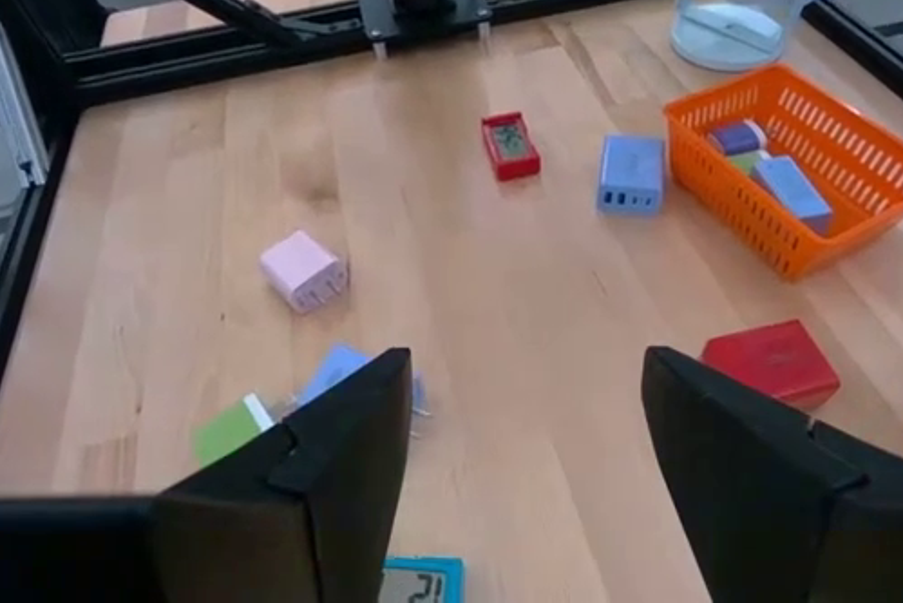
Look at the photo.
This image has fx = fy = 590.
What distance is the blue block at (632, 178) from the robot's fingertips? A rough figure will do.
approx. 0.34 m
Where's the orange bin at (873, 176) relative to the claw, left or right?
right
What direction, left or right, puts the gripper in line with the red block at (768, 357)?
right
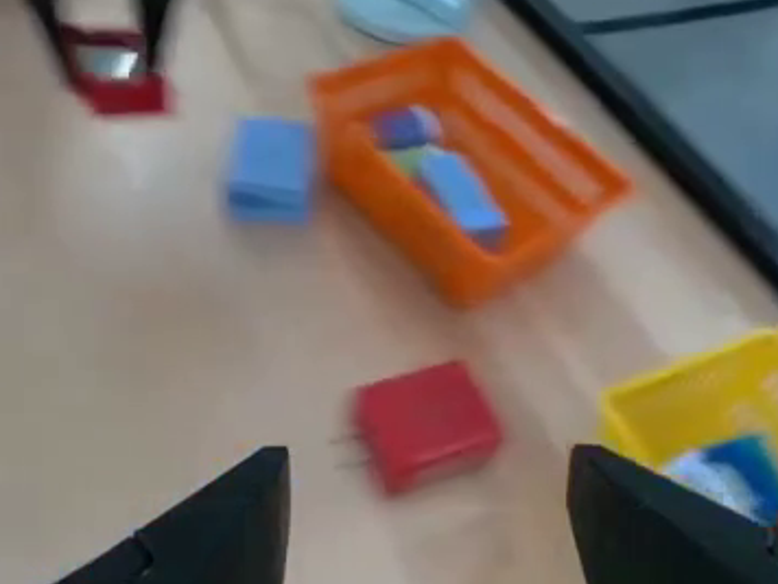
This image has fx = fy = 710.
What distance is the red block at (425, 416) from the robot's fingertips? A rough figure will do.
approx. 0.20 m
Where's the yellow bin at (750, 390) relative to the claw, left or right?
right
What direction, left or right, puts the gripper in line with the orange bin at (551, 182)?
right
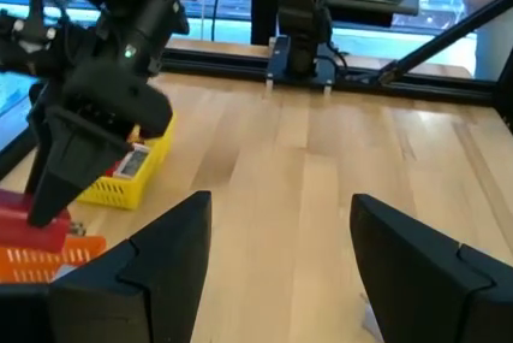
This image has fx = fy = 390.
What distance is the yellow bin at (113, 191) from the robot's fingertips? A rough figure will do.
approx. 0.37 m
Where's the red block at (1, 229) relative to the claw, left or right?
left
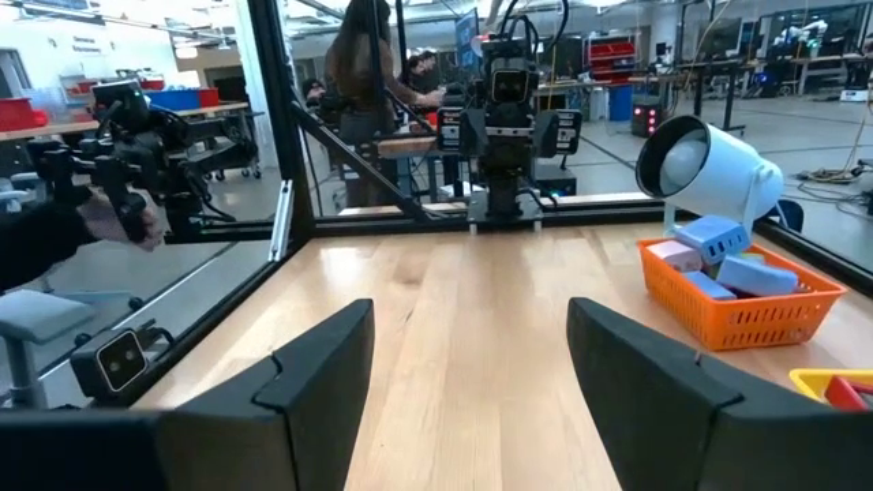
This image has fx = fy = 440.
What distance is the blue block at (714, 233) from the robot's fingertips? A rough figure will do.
approx. 0.43 m
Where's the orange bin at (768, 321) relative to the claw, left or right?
right
